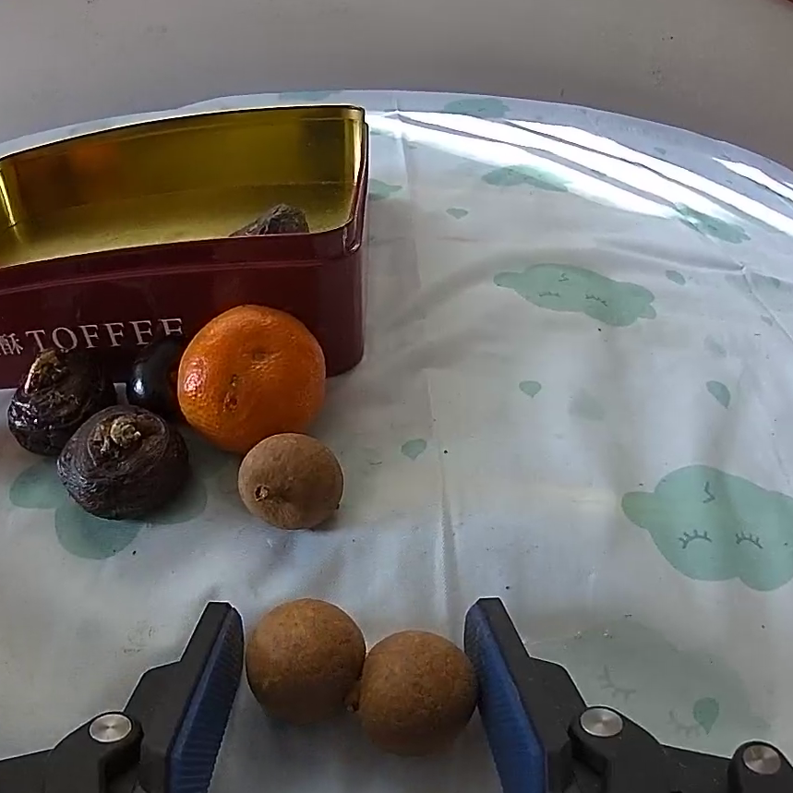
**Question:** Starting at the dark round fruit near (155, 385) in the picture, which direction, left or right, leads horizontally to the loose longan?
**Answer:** right

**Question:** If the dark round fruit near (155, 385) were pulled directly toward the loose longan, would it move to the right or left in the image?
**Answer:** right

